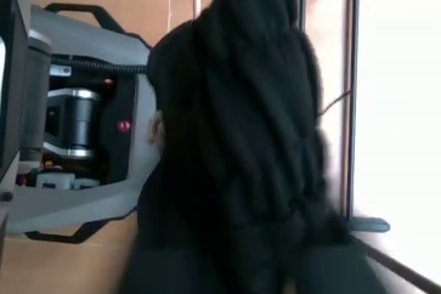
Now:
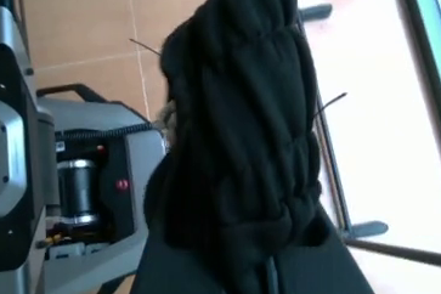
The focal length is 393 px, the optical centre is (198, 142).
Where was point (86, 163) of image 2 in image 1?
[91, 94]
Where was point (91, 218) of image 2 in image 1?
[86, 153]
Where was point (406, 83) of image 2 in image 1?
out of view
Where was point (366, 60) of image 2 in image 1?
[418, 43]
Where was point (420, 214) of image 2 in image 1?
[428, 220]
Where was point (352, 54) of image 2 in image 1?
[405, 33]
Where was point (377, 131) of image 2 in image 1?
[407, 124]
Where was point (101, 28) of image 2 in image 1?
out of view
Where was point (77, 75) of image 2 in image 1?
out of view
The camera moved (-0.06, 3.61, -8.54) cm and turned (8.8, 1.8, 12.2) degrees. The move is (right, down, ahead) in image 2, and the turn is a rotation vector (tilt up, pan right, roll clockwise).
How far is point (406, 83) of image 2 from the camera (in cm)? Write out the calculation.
In image 1: out of view, so can't triangulate
Depth ≈ 135.4 cm
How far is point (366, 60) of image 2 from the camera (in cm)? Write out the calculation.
In image 1: (418, 43)
Lens distortion: small
With the camera's turn undone = (418, 43) rotated by (-8.8, -1.8, -12.2) degrees = (377, 66)
Parallax in x = 377 − 366 = 11 px
Pixels from centre = 377 − 198 = 179 px
Depth = (focal length × move right − pixels from centre × move ahead) / parallax = (393 × (-0.06) − 179 × (-8.54)) / 11 = (-23.58 − (-1528.66)) / 11 = 1505.08 / 11 = 136.8 cm
